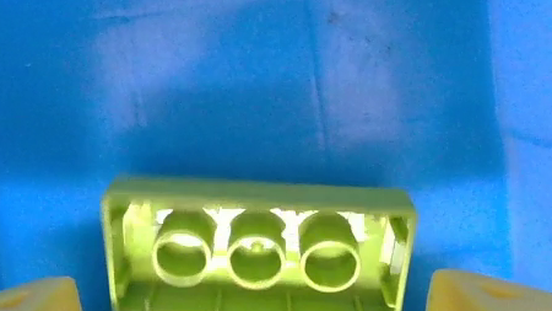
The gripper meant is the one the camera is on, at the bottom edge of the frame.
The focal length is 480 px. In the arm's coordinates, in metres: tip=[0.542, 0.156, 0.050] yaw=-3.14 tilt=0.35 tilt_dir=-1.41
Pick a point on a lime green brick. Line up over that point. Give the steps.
Lime green brick: pixel (259, 251)
Where the gripper would land: (256, 270)
Offset right in the image ~ 0.001 m
Offset up in the image ~ 0.002 m
Image right, in the arm's axes = (cos(yaw), sin(yaw)) = (cos(-3.14), sin(-3.14)) = (-1.000, -0.002)
Image up, in the arm's axes = (-sin(yaw), cos(yaw)) = (0.002, -1.000)
Move = offset right * image right + offset up * image up = 0.001 * (-1.000, -0.002) + 0.002 * (0.002, -1.000) = (-0.001, -0.002) m
New position = tip + move = (0.542, 0.156) + (-0.001, -0.002) = (0.541, 0.154) m
Length of the move = sqrt((-0.001)**2 + (-0.002)**2) = 0.002 m
Lined up already (within 0.02 m)? 0.002 < 0.02, so yes
